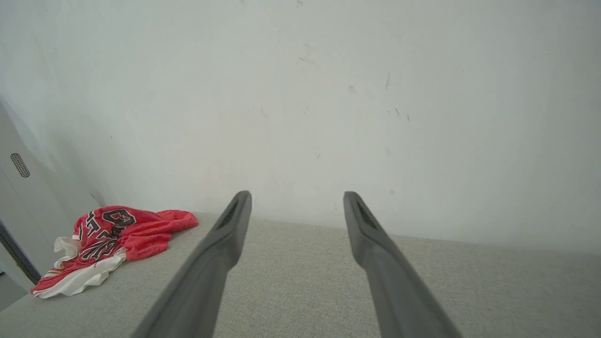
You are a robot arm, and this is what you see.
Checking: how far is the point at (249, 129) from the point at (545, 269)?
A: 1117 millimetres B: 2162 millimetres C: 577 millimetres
C
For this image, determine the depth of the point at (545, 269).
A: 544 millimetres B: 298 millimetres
B
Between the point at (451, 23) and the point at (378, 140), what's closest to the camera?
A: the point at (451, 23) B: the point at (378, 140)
A
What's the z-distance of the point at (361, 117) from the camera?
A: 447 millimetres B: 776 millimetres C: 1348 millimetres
A
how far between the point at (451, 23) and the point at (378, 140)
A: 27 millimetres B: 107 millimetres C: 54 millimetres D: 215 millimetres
D
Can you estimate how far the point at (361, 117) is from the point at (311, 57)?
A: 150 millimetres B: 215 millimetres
A
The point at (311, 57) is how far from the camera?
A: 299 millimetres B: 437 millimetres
B
